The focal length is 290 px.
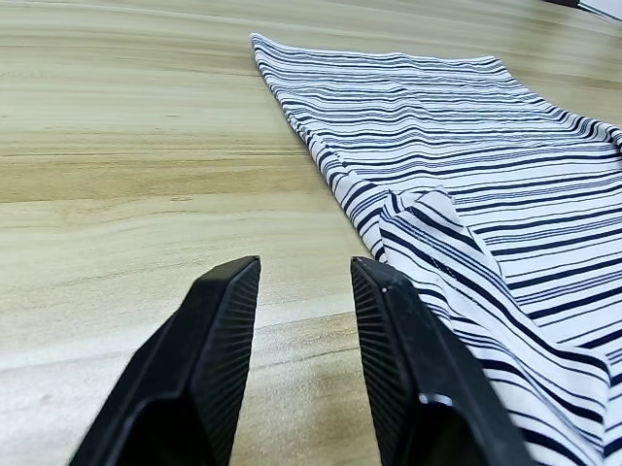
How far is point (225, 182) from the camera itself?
0.570 ft

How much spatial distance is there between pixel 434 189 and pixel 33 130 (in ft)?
0.805

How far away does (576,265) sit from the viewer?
174mm

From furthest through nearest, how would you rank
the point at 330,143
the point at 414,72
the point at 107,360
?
1. the point at 414,72
2. the point at 330,143
3. the point at 107,360

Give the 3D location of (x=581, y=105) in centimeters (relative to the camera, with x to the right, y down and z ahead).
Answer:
(31.2, -16.8, 33.8)

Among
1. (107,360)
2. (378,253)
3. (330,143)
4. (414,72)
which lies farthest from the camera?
(414,72)

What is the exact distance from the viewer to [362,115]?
242mm

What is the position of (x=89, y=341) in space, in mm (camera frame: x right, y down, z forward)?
(-85, 35, 112)

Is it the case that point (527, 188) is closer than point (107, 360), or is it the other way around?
point (107, 360)

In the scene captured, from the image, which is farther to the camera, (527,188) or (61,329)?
(527,188)

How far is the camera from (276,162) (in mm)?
190

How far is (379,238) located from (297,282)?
50 millimetres

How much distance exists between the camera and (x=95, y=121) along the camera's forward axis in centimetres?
18.6

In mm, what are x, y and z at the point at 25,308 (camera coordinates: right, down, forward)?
(-112, 23, 114)

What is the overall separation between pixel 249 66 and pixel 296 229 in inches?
7.41

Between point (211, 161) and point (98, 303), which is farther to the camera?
point (211, 161)

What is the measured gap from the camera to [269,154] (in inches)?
7.62

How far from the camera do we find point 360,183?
0.176 m

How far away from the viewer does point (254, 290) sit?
9.7cm

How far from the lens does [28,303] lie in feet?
0.378

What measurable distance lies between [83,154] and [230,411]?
17.5 centimetres

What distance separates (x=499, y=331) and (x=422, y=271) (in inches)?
1.65

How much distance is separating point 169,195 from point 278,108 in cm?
11.6
